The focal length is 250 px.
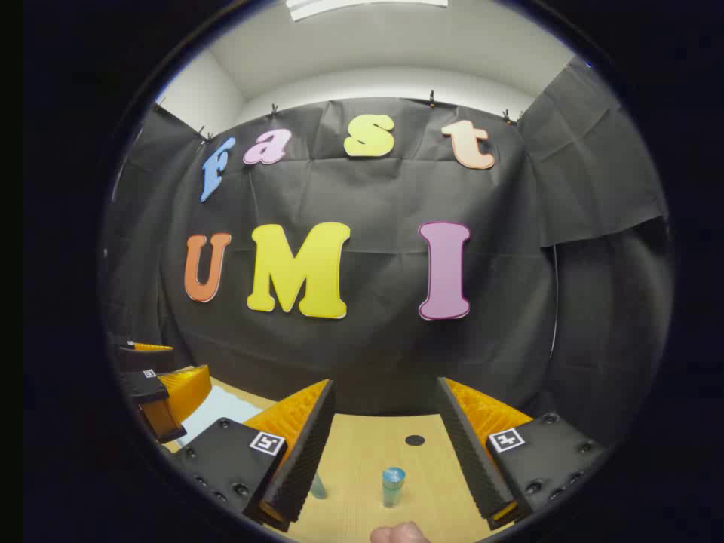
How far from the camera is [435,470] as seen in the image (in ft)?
1.29

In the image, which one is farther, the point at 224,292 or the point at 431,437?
the point at 224,292

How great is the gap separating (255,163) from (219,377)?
98.3 centimetres

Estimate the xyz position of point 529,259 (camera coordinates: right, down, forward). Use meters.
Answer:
(0.584, -0.065, 0.727)

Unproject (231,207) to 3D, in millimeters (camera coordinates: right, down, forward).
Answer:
(-523, -303, 864)

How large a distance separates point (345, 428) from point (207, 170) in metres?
1.34

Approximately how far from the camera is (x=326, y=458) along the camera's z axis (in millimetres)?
450

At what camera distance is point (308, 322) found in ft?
2.42

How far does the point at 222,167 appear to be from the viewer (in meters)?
0.91

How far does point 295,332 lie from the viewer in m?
0.74

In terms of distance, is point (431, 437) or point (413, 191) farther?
point (413, 191)

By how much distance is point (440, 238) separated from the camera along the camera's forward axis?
710 millimetres

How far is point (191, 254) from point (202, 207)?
9.88 inches

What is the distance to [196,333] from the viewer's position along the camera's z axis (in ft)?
2.68

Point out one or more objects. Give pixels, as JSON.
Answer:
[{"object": "suitcase", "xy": [215, 411]}, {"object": "tube", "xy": [318, 486]}, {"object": "blue cap", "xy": [394, 473]}]

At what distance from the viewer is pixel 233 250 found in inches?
32.58

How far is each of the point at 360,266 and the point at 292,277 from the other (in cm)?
21.4

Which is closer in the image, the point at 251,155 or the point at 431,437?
the point at 431,437
